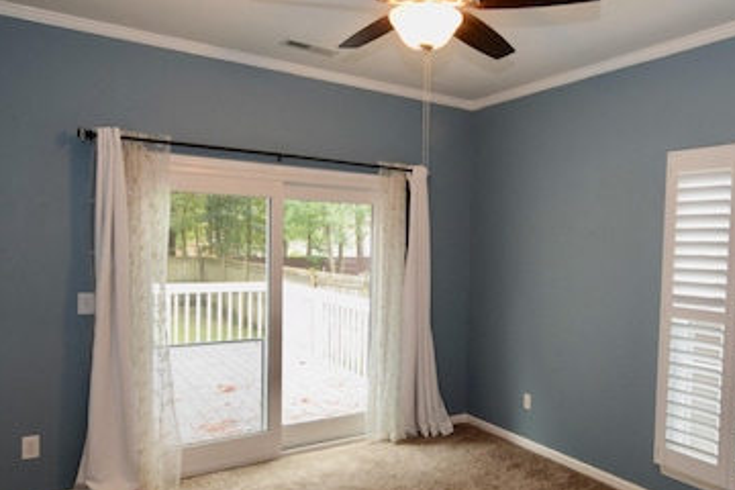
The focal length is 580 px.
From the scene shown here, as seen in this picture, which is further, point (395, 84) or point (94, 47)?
point (395, 84)

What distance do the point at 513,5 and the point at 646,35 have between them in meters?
1.61

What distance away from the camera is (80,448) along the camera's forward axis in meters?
3.54

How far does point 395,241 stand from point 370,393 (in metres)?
1.17

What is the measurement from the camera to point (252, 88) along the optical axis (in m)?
4.00

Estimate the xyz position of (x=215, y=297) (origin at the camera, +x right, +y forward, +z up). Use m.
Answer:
(-0.96, 3.91, -0.35)

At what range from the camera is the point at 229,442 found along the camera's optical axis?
3.94 meters

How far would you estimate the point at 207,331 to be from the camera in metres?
3.90

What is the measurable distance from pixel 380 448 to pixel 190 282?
1.80 metres

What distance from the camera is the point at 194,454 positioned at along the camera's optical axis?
3836mm

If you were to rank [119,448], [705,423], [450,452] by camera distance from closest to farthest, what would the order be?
[705,423] < [119,448] < [450,452]

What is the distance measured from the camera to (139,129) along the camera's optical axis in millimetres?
3677

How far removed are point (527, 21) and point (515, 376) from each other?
2.57 meters

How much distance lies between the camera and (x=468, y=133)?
190 inches

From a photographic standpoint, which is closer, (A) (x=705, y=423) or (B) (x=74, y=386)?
(A) (x=705, y=423)

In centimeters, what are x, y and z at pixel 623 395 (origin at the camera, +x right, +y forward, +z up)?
(162, 344, -95)

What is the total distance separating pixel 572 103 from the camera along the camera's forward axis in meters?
3.87

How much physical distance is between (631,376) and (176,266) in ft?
9.54

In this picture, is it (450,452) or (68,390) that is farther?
(450,452)

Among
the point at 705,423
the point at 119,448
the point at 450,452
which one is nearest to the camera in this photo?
the point at 705,423

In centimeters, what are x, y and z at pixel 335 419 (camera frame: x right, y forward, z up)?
(-22, 440, -133)

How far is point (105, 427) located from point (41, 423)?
0.33m

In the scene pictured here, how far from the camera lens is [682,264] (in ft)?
10.0
